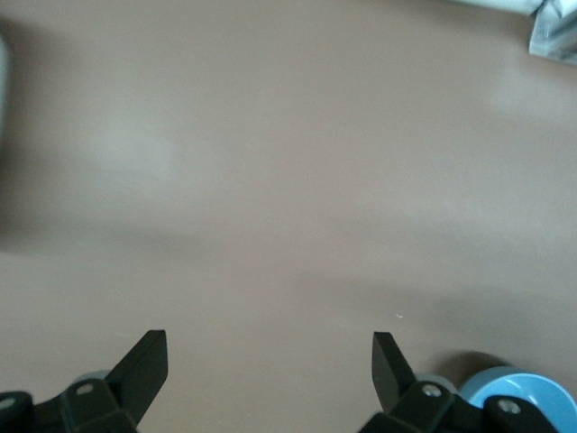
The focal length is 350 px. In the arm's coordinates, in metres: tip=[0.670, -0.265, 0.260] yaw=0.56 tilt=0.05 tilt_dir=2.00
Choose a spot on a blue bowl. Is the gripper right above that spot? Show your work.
Blue bowl: at (499, 381)
Where the gripper would land: (281, 265)
Offset right in the picture ≈ 0.247 m
Offset up in the picture ≈ -0.133 m
Picture right, in the arm's axes = (cos(yaw), sin(yaw)) = (cos(0.56), sin(0.56)) = (0.847, 0.531)
Picture up, in the arm's axes = (-sin(yaw), cos(yaw)) = (-0.531, 0.847)
Move = offset right × picture right + offset up × picture up = 0.247 × (0.847, 0.531) + (-0.133) × (-0.531, 0.847) = (0.280, 0.019) m
New position = tip + move = (0.670, -0.265) + (0.280, 0.019) = (0.950, -0.246) m
Distance to move = √(0.280² + 0.019²) = 0.281 m
Lined up (within 0.02 m)? 0.281 ≥ 0.02, so no
